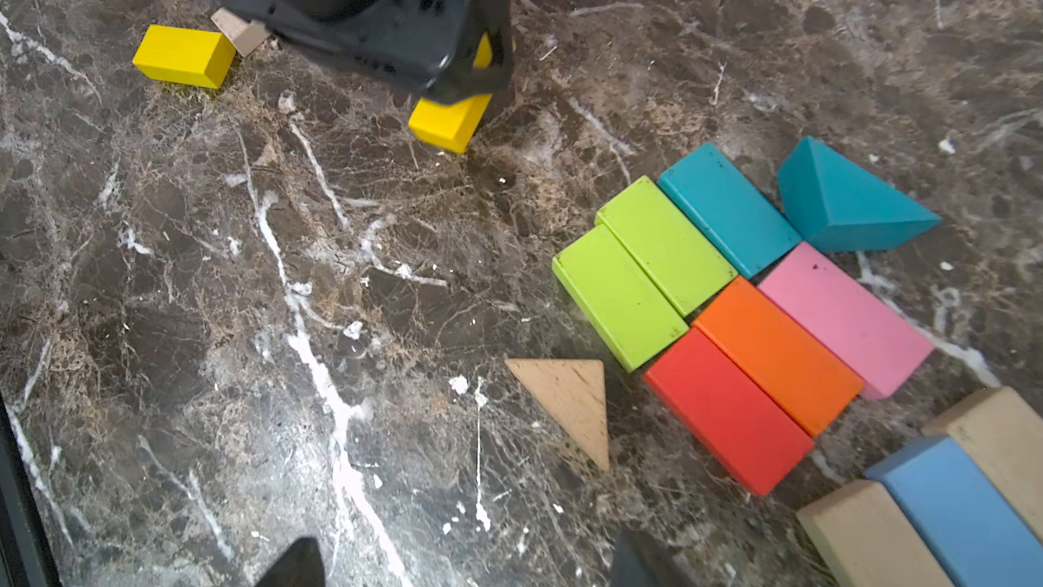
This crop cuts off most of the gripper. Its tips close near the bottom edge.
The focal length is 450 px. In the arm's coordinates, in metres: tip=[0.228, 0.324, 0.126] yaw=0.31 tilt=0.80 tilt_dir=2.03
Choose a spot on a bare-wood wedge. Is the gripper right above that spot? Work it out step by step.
Bare-wood wedge: at (567, 402)
Where the gripper would land: (512, 507)
Offset right in the image ~ 0.025 m
Offset up in the image ~ 0.040 m
Image right, in the arm's axes = (cos(yaw), sin(yaw)) = (cos(0.31), sin(0.31)) = (0.952, 0.305)
Image up, in the arm's axes = (-sin(yaw), cos(yaw)) = (-0.305, 0.952)
Move = offset right * image right + offset up * image up = 0.025 * (0.952, 0.305) + 0.040 * (-0.305, 0.952) = (0.012, 0.046) m
Target = tip + move = (0.228, 0.324) + (0.012, 0.046) = (0.240, 0.370) m
Length of the move = sqrt(0.012**2 + 0.046**2) = 0.048 m
Lined up (within 0.02 m)? 0.048 >= 0.02, so no
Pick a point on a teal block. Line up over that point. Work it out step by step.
Teal block: at (725, 206)
Where the gripper would land: (512, 507)
Offset right in the image ~ 0.101 m
Offset up in the image ~ 0.123 m
Image right, in the arm's axes = (cos(yaw), sin(yaw)) = (cos(0.31), sin(0.31)) = (0.952, 0.305)
Image up, in the arm's axes = (-sin(yaw), cos(yaw)) = (-0.305, 0.952)
Move = offset right * image right + offset up * image up = 0.101 * (0.952, 0.305) + 0.123 * (-0.305, 0.952) = (0.059, 0.148) m
Target = tip + move = (0.228, 0.324) + (0.059, 0.148) = (0.287, 0.472) m
Length of the move = sqrt(0.059**2 + 0.148**2) = 0.159 m
Lined up already (within 0.02 m)? 0.159 >= 0.02, so no
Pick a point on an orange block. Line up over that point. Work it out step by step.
Orange block: at (778, 354)
Where the gripper would land: (512, 507)
Offset right in the image ~ 0.112 m
Offset up in the image ~ 0.059 m
Image right, in the arm's axes = (cos(yaw), sin(yaw)) = (cos(0.31), sin(0.31)) = (0.952, 0.305)
Image up, in the arm's axes = (-sin(yaw), cos(yaw)) = (-0.305, 0.952)
Move = offset right * image right + offset up * image up = 0.112 * (0.952, 0.305) + 0.059 * (-0.305, 0.952) = (0.089, 0.090) m
Target = tip + move = (0.228, 0.324) + (0.089, 0.090) = (0.317, 0.414) m
Length of the move = sqrt(0.089**2 + 0.090**2) = 0.127 m
Lined up already (within 0.02 m)? 0.127 >= 0.02, so no
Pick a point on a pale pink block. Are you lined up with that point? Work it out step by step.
Pale pink block: at (840, 318)
Where the gripper would land: (512, 507)
Offset right in the image ~ 0.139 m
Offset up in the image ~ 0.072 m
Image right, in the arm's axes = (cos(yaw), sin(yaw)) = (cos(0.31), sin(0.31)) = (0.952, 0.305)
Image up, in the arm's axes = (-sin(yaw), cos(yaw)) = (-0.305, 0.952)
Move = offset right * image right + offset up * image up = 0.139 * (0.952, 0.305) + 0.072 * (-0.305, 0.952) = (0.110, 0.111) m
Target = tip + move = (0.228, 0.324) + (0.110, 0.111) = (0.338, 0.435) m
Length of the move = sqrt(0.110**2 + 0.111**2) = 0.156 m
Lined up (within 0.02 m)? 0.156 >= 0.02, so no
